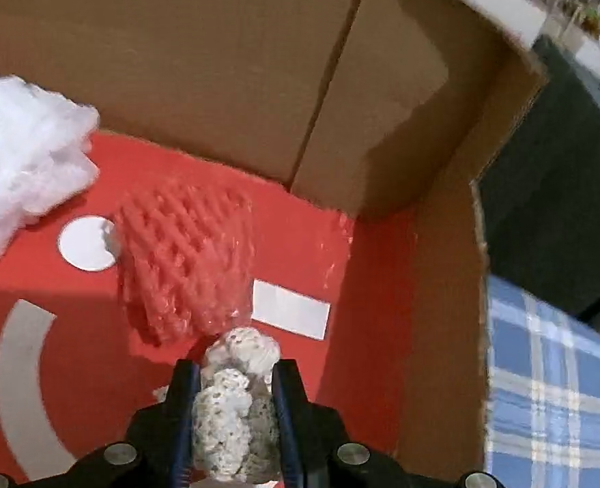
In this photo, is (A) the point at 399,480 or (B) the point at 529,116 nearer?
(A) the point at 399,480

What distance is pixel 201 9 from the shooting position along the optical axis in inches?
6.59

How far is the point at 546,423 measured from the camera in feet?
0.68

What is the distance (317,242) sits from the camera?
22.7cm

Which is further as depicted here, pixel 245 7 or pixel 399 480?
pixel 245 7

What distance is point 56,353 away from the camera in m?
0.15

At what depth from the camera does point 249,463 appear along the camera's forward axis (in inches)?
3.67

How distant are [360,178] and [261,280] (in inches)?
2.99

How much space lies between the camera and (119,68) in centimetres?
19.6

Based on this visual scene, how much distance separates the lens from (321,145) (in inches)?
8.35

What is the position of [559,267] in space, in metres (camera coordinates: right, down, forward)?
(0.438, 0.033, 0.609)

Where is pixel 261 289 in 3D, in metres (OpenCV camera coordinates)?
(-0.018, 0.022, 0.200)

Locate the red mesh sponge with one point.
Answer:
(186, 261)

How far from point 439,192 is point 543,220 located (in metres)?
0.63

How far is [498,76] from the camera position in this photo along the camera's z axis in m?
0.16

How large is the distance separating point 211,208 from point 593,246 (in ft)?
2.04

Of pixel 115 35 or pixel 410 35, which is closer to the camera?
pixel 410 35

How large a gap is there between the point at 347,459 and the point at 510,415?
0.18m
